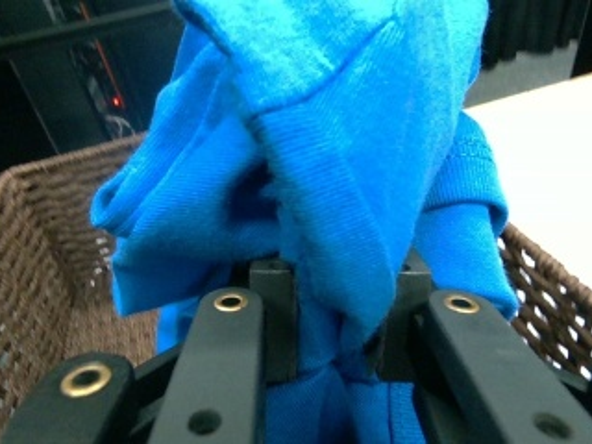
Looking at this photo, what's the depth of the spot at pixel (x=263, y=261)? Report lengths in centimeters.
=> ~8.5 cm
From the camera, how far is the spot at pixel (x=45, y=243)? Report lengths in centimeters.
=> ~29.9 cm
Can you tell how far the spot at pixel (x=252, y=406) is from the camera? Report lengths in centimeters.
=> ~5.1 cm
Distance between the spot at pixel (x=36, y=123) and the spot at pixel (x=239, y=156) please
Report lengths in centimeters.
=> ~141.7 cm
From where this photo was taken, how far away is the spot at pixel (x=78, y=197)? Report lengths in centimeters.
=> ~30.0 cm
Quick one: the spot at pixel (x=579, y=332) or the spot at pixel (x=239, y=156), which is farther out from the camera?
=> the spot at pixel (x=579, y=332)
